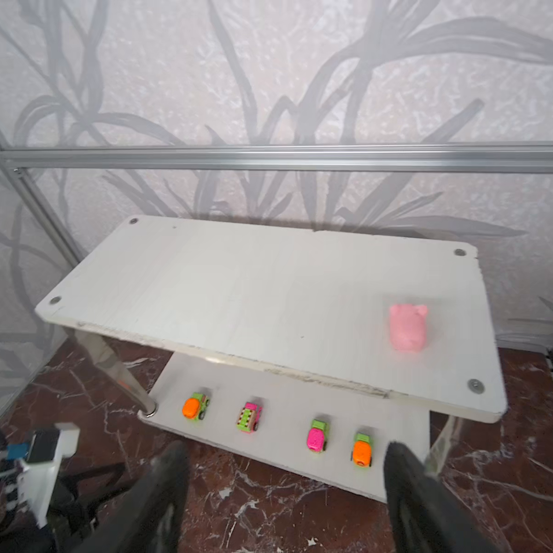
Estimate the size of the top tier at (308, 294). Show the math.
Real span ≈ 49.6 cm
Endpoints: (97, 246), (493, 337)
Span in the image = √((493 - 97)² + (337 - 246)²) = 406 px
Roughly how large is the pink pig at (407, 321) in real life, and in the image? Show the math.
Real span ≈ 3.8 cm
Endpoints: (406, 350), (409, 304)
Span in the image = √((409 - 406)² + (350 - 304)²) = 46 px
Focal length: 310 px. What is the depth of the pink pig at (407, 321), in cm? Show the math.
Distance from the camera = focal length · real span / span in the image = 310 · 3.8 / 46 = 25.6 cm
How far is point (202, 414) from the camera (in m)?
0.56
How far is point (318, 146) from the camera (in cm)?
51.4
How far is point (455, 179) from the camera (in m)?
0.50
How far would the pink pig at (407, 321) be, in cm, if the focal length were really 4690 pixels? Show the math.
Distance from the camera = focal length · real span / span in the image = 4690 · 3.8 / 46 = 387.4 cm
